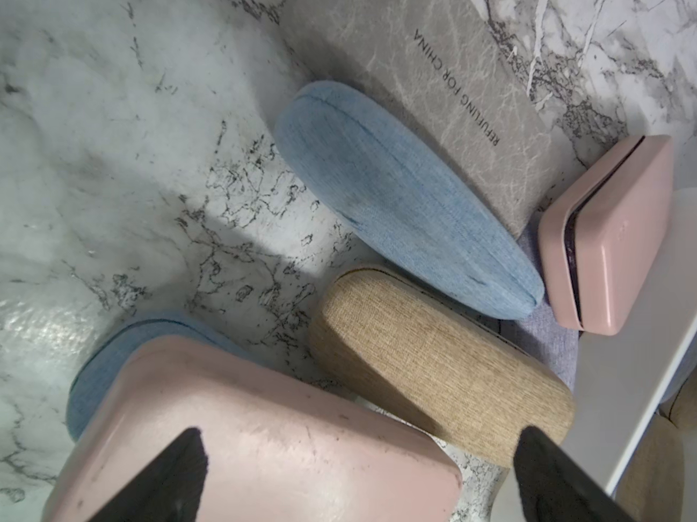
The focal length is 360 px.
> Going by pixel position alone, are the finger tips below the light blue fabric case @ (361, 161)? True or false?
True
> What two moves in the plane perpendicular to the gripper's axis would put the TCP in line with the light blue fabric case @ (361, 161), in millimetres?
4 millimetres right, 53 millimetres up
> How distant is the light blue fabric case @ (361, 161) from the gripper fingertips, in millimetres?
87 millimetres
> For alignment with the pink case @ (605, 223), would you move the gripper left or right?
Right
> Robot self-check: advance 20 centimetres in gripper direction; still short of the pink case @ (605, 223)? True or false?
False
